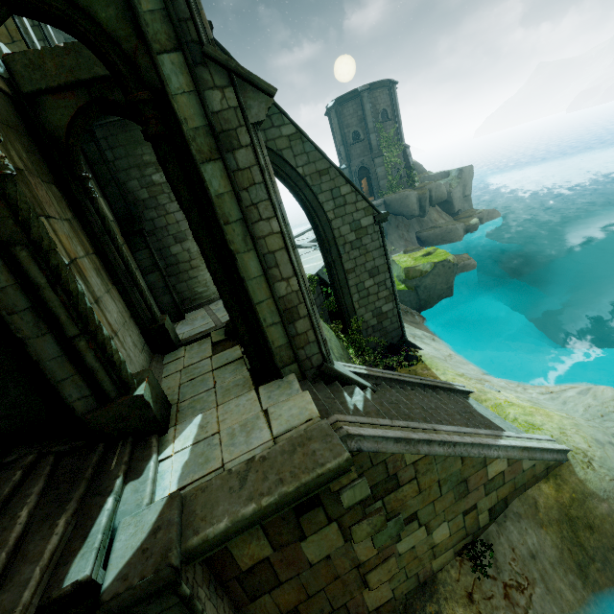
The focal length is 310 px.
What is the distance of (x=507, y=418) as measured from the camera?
8039 millimetres

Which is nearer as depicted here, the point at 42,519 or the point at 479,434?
the point at 42,519

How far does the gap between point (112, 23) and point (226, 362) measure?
6246 mm

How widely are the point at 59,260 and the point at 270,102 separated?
4135mm

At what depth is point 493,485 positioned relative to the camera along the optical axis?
19.5 feet

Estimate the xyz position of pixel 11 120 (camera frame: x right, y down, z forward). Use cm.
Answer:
(-616, -388, 639)

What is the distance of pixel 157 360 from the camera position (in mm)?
8734

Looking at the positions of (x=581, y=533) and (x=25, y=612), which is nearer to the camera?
(x=25, y=612)

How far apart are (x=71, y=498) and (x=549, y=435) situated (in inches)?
372

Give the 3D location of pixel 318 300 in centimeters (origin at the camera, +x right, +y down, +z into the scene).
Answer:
(48, -25, 1241)

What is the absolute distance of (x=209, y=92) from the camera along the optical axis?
4.68 m

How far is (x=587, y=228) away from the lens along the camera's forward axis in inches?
1387

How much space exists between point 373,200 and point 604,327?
21.9 metres

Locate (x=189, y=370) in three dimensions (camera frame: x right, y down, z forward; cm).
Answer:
(-297, 161, 777)

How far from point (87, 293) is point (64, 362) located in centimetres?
217

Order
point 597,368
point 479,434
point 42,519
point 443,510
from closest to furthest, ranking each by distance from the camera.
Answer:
point 42,519
point 443,510
point 479,434
point 597,368

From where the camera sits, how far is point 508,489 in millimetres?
6172

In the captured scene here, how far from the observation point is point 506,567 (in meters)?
5.97

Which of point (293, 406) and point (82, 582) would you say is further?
point (293, 406)

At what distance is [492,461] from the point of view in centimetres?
575

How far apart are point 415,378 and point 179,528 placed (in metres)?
6.77

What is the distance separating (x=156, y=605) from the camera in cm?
330

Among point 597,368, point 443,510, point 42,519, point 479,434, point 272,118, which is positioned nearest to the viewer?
point 42,519
